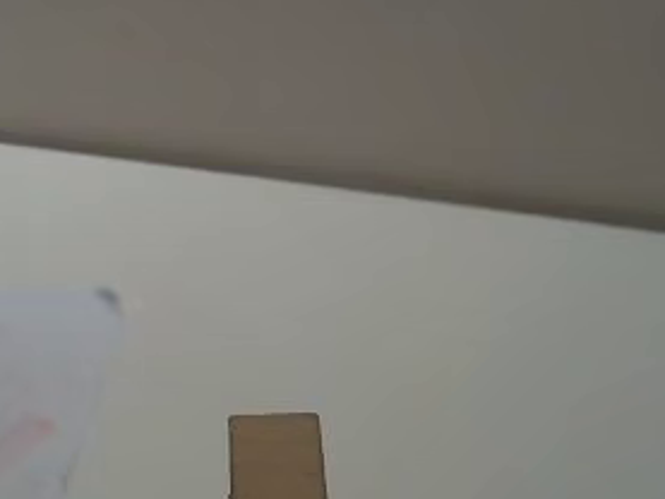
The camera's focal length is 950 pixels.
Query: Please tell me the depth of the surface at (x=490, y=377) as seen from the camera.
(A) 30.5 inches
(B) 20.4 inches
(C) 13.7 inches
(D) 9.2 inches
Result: C
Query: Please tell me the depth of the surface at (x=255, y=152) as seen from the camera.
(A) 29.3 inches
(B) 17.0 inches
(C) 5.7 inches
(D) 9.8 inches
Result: B
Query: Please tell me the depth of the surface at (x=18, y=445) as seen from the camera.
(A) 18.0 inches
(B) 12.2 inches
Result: B
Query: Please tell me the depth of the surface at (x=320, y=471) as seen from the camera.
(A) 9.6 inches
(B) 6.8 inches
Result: B
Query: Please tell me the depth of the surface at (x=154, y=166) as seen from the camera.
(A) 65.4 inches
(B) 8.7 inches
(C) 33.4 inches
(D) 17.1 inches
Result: D
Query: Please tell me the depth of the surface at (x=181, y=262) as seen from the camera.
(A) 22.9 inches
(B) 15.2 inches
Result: B
